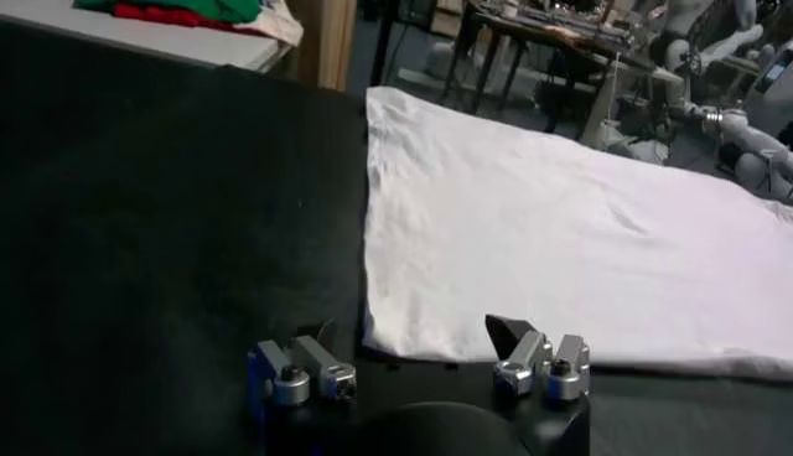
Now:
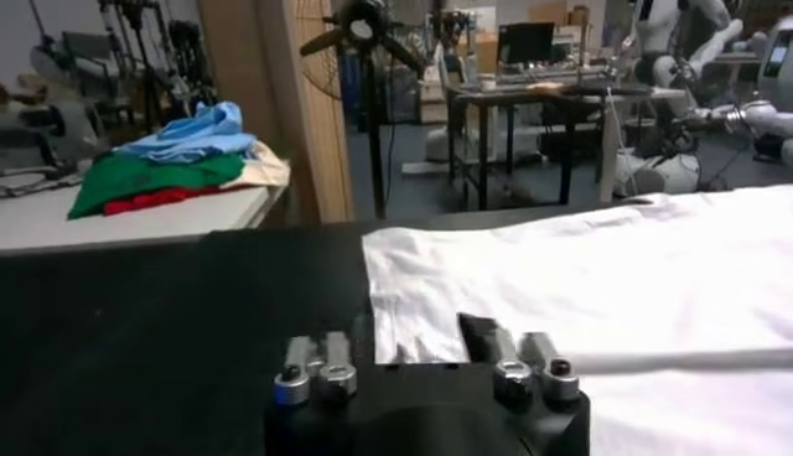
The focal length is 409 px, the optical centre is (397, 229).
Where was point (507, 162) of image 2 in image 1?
[501, 99]
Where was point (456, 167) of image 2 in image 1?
[451, 88]
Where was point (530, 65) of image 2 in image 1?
[557, 4]
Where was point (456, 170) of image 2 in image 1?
[450, 90]
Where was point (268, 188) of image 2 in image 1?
[278, 43]
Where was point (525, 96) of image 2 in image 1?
[541, 35]
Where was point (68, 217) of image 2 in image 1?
[75, 4]
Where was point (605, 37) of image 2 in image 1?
[638, 1]
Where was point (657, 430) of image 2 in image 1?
[546, 285]
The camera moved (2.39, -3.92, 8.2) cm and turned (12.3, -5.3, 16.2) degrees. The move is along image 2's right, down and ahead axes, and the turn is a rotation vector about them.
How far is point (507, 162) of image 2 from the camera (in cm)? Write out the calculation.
Same point in image 1: (501, 99)
Lens distortion: small
Corrected for the turn = (501, 99) rotated by (-12.3, 5.3, -16.2) degrees = (508, 160)
Parallax in y = 160 − 162 = -2 px, too small to triangulate
Estimated depth ≈ 350.9 cm
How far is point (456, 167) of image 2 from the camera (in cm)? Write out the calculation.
Same point in image 1: (451, 88)
Lens distortion: small
Corrected for the turn = (451, 88) rotated by (-12.3, 5.3, -16.2) degrees = (458, 165)
Parallax in x = 458 − 456 = 2 px, too small to triangulate
Estimated depth ≈ 362.6 cm
